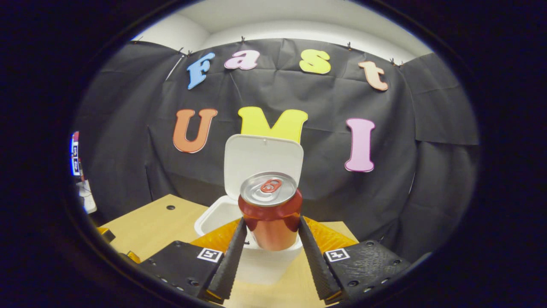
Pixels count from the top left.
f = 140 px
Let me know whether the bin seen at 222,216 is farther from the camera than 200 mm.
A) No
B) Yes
B
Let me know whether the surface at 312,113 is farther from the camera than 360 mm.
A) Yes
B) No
A
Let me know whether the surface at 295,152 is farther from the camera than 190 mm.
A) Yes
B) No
A
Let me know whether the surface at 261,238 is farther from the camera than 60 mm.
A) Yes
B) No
A
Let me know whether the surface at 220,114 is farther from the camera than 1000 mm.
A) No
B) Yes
A
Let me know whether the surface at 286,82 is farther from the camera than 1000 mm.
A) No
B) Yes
A
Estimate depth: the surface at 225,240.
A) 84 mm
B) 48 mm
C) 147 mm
A
